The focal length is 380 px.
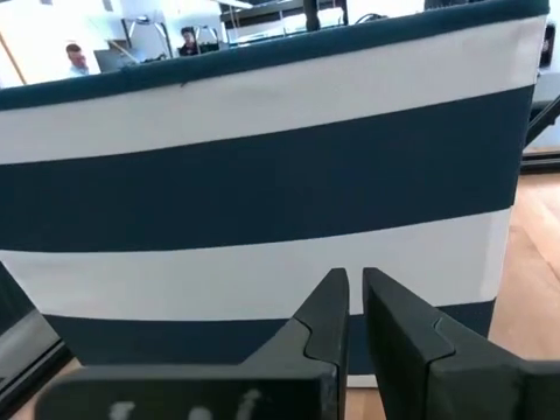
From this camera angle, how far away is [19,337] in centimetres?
186.7

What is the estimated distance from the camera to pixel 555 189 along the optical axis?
57.5 centimetres

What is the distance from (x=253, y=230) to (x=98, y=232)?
0.106 meters

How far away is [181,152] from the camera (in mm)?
205

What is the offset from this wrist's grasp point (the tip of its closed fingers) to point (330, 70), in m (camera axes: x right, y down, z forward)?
(0.003, -0.085, 0.066)

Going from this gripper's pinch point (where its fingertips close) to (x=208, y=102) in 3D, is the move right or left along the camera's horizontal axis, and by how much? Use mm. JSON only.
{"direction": "left", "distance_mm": 55}

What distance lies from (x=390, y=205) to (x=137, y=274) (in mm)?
178

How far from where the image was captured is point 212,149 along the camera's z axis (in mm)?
201

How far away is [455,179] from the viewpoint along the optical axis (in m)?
0.195

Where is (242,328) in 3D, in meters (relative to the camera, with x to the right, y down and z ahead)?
(-0.027, 0.087, 0.279)

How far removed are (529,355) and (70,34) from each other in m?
4.446

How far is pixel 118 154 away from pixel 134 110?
0.101ft

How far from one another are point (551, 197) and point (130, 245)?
602mm

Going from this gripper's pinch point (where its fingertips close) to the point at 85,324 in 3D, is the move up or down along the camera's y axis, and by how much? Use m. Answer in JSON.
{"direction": "down", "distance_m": 0.075}

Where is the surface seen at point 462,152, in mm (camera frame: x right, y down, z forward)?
(95, -30, 188)

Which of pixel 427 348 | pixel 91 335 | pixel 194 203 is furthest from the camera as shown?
pixel 91 335

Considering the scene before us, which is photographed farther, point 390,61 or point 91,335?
point 91,335

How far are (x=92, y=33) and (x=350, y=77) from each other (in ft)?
14.566

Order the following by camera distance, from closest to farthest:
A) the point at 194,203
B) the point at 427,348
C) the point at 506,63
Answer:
the point at 427,348 < the point at 506,63 < the point at 194,203

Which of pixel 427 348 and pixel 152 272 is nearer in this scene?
pixel 427 348

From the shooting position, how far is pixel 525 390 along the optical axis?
1.33 inches

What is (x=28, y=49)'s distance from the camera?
140.68 inches

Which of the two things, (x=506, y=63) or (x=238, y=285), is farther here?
(x=238, y=285)

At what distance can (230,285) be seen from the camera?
25.6 cm

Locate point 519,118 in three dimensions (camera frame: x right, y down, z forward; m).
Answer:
(0.122, -0.047, 0.181)

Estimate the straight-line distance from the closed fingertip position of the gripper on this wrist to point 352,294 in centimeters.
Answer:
14.1

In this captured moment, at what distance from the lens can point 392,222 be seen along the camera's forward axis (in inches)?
8.30
